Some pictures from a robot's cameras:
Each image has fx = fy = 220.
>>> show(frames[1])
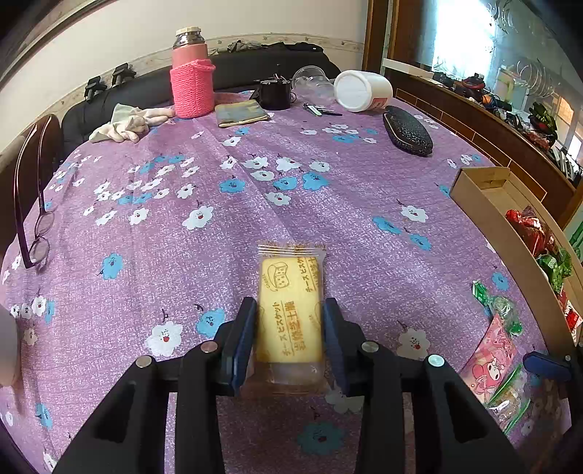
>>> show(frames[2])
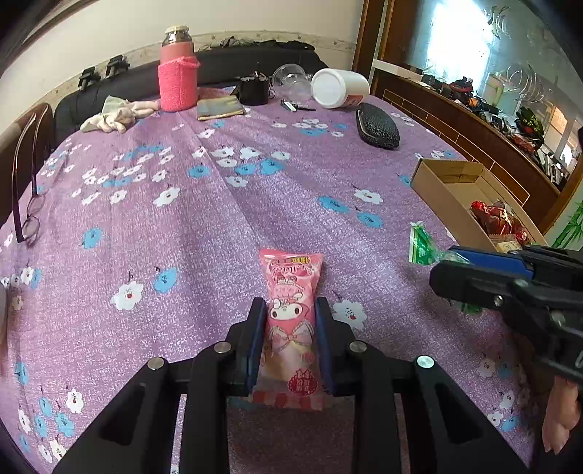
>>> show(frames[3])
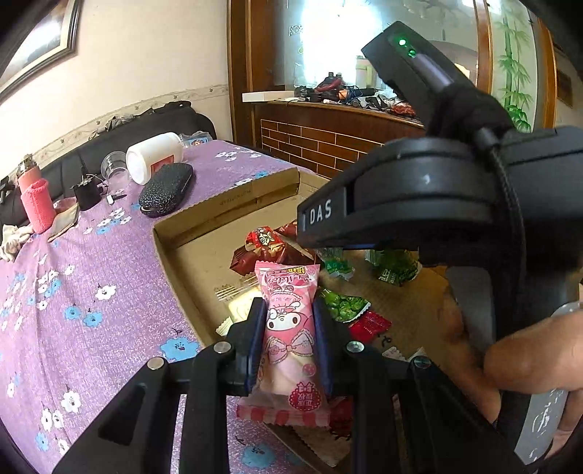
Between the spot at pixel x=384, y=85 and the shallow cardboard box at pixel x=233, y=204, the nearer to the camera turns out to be the shallow cardboard box at pixel x=233, y=204.
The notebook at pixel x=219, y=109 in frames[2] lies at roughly 32.7cm from the camera.
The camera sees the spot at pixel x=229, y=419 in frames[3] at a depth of 10.2cm.
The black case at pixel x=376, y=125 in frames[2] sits 27.2cm from the camera.
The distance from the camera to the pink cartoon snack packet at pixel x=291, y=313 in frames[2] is 10.9cm.
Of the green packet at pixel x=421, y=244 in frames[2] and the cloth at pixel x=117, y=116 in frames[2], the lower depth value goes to the green packet.
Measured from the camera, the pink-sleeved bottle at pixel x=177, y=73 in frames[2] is 28.2cm away.
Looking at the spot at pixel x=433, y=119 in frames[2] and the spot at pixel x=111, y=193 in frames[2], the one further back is the spot at pixel x=433, y=119 in frames[2].
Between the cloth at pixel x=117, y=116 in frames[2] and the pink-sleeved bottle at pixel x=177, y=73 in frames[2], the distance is 13.9cm.
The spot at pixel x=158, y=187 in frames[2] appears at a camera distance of 19.0cm.
